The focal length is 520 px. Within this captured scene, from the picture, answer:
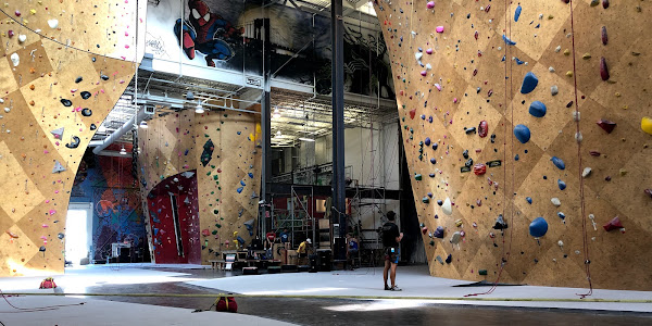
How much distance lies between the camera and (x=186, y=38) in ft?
54.4

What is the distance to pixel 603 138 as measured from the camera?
7.12 metres

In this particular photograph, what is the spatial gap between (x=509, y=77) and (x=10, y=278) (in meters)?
11.1

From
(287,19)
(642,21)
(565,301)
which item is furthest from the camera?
(287,19)

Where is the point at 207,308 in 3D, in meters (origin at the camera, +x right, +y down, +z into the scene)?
(-1.29, 1.58, 5.62)

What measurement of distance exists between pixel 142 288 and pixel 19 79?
6519 millimetres

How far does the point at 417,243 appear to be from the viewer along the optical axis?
19906mm

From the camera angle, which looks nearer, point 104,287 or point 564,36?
point 564,36

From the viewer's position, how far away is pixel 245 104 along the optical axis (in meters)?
19.2

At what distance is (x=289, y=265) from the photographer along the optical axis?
14.3 m

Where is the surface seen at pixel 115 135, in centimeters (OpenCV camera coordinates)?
(-885, -117, 2177)

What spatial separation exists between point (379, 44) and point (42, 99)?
12269 mm

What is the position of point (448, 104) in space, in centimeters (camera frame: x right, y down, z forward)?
(235, -112, 995)

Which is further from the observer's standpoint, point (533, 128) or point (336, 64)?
point (336, 64)

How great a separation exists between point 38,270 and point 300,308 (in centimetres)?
971

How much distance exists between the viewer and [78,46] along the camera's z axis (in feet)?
41.9

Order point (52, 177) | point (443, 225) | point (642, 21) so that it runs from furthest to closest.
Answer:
point (52, 177) > point (443, 225) > point (642, 21)

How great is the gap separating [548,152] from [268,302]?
15.6ft

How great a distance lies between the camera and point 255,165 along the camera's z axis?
19.2 meters

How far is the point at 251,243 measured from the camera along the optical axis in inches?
696

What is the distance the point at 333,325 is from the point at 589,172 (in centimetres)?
492

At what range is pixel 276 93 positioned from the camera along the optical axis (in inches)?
745
